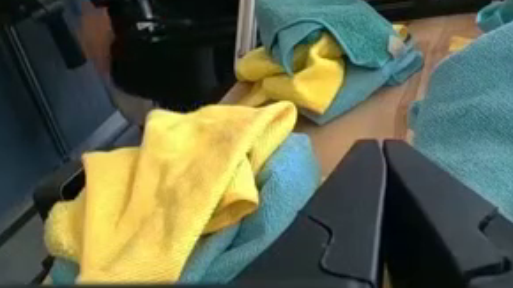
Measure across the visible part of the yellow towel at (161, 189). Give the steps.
Real size ≈ 14.8 cm
Endpoints: (77, 264), (253, 108)
Apparent size = √((253 - 77)² + (264 - 108)²) = 235 px
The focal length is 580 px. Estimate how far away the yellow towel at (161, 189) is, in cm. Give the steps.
Distance = focal length · real size / apparent size = 580 · 14.8 / 235 = 36.5 cm
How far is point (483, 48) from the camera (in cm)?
32.7
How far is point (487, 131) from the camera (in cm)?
30.7
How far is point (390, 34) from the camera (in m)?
0.61
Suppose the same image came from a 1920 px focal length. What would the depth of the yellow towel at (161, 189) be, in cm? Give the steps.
Distance = focal length · real size / apparent size = 1920 · 14.8 / 235 = 120.9 cm
